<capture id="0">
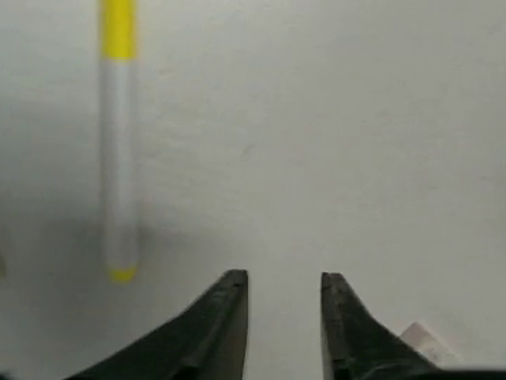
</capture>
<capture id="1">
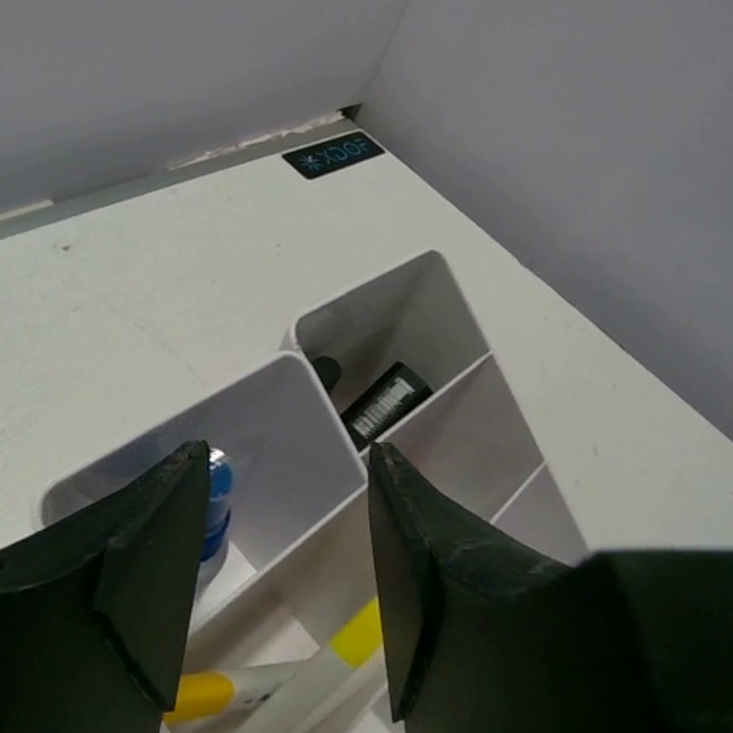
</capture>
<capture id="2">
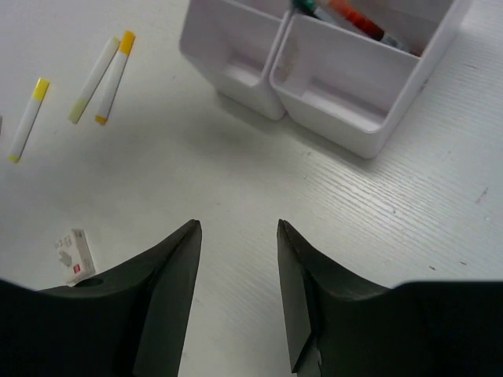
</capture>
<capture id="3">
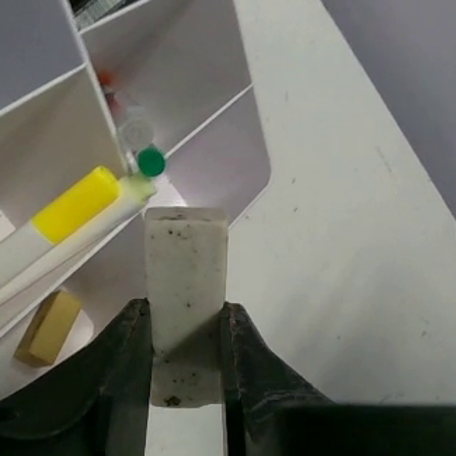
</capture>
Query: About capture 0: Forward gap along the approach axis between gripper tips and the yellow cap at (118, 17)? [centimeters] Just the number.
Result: 10.7
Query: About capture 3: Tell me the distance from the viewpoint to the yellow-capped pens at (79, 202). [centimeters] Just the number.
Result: 18.5
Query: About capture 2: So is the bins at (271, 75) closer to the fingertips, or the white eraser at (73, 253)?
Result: bins
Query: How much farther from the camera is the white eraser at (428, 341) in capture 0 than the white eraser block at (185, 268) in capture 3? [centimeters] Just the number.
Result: 19.3
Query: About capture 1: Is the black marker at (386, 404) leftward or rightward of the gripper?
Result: right
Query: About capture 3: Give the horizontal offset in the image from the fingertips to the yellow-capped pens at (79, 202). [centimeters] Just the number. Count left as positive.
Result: 3.8
